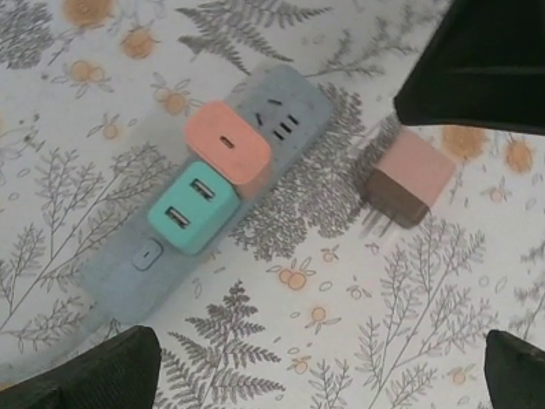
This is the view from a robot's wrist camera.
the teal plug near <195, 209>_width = 4.1 cm
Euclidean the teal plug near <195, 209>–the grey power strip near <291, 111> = 9.2 cm
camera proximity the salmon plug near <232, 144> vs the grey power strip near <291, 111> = The salmon plug
